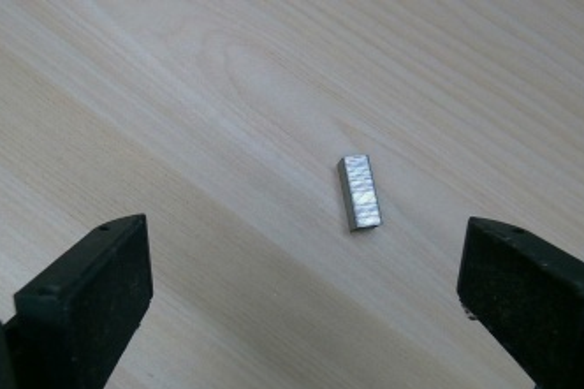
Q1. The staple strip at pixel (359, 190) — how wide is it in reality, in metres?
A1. ~0.014 m

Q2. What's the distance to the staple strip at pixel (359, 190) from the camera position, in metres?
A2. ~0.176 m

